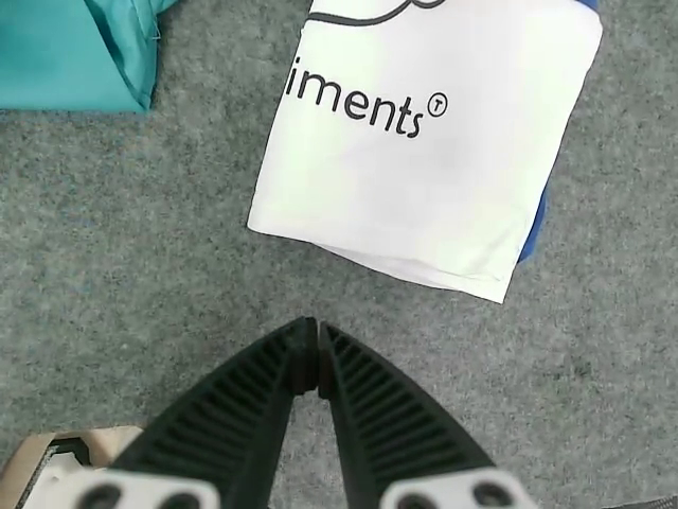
[INFO] the spot at pixel (167, 71) depth estimate: 243 millimetres
[INFO] the folded white shirt near (424, 160) distance to camera: 242 millimetres
[INFO] how much farther the spot at pixel (611, 256) is than the spot at pixel (357, 137): 84 millimetres
[INFO] depth at the spot at pixel (305, 106): 221 millimetres
[INFO] nearer item, the spot at pixel (396, 378) vs the spot at pixel (334, 119): the spot at pixel (396, 378)
[INFO] the spot at pixel (139, 282) camera range: 248 millimetres
